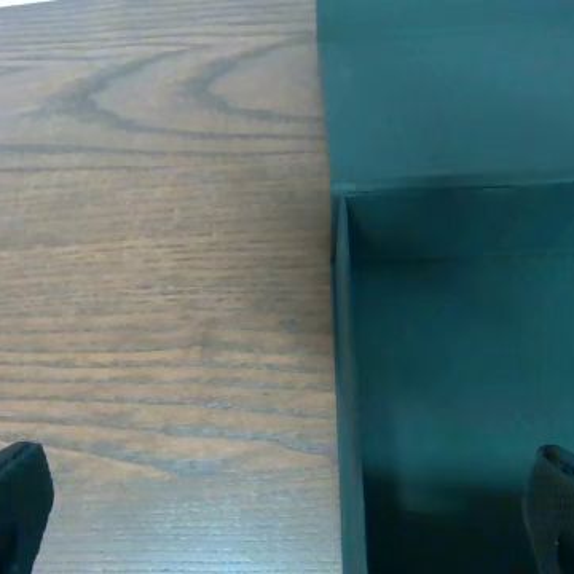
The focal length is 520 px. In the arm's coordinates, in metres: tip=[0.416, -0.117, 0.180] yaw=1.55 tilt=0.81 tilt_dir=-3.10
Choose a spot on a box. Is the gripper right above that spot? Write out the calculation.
Box: at (560, 201)
Going straight down, the gripper lands at: (301, 476)
Gap right in the picture ~ 0.126 m
Gap up in the picture ~ 0.126 m
Picture right, in the arm's axes = (cos(yaw), sin(yaw)) = (cos(1.55), sin(1.55)) = (0.021, 1.000)
Picture up, in the arm's axes = (-sin(yaw), cos(yaw)) = (-1.000, 0.021)
Move = gap right * picture right + gap up * picture up = 0.126 * (0.021, 1.000) + 0.126 * (-1.000, 0.021) = (-0.123, 0.129) m
Goal = tip + move = (0.416, -0.117) + (-0.123, 0.129) = (0.293, 0.012) m
Length of the move = sqrt((-0.123)**2 + 0.129**2) = 0.178 m
Lined up (within 0.02 m)? 0.178 >= 0.02, so no
